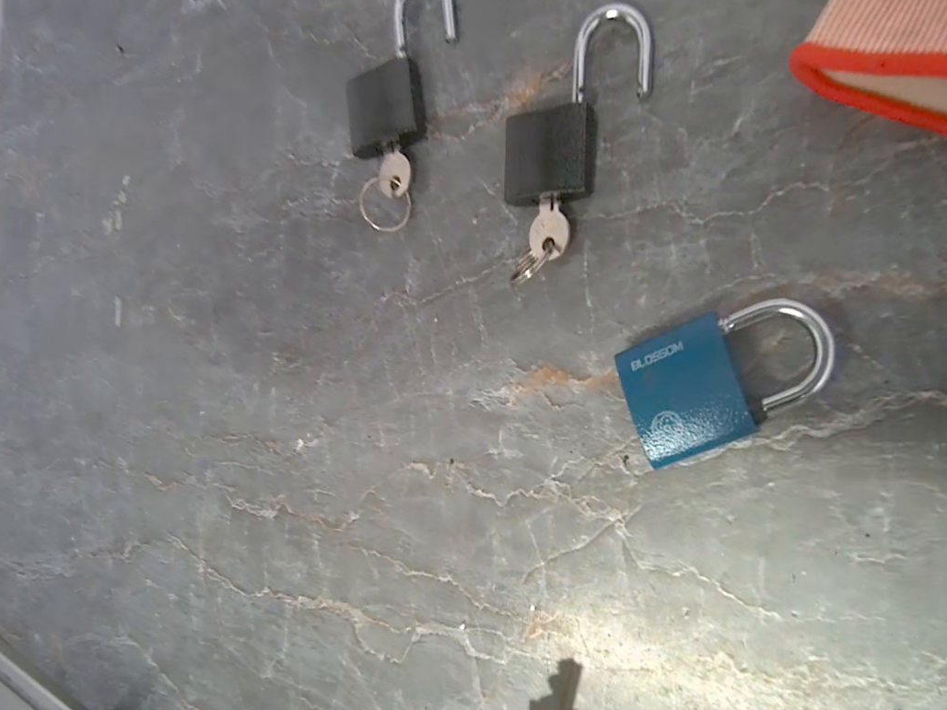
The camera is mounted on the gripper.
How wide must the gripper open to fit around the blue padlock seen at (695,412) (cm)?
=> I'd put it at 3.5 cm.
Can you see whether the blue padlock seen at (695,412) or the small silver key seen at (548,235) is farther from the camera?
=> That's the small silver key.
Estimate the actual length of the blue padlock seen at (695,412). Give it in cm.
=> About 6.1 cm, I think.
